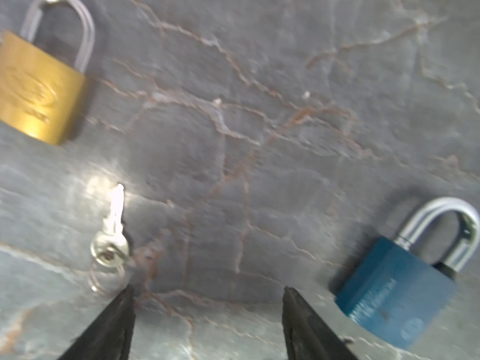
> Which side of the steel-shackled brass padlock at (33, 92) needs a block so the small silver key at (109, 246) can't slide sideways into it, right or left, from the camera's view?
Right.
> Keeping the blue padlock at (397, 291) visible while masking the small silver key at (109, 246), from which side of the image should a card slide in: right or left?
Left.
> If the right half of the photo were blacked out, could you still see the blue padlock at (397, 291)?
No.
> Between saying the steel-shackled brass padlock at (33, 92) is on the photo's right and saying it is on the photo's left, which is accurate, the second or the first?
The second.
